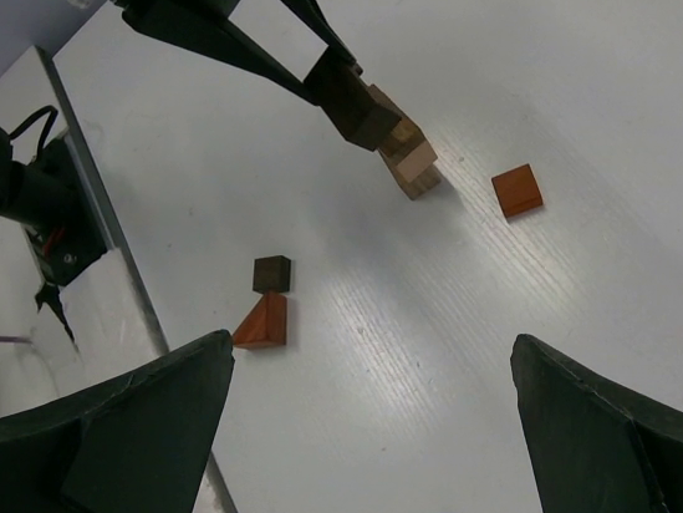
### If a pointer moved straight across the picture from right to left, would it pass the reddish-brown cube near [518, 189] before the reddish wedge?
yes

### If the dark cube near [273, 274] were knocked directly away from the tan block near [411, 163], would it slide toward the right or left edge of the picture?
left

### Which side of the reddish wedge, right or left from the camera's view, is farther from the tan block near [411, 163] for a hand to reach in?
left

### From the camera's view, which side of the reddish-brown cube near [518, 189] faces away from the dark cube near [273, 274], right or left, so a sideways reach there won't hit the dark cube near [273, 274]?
right

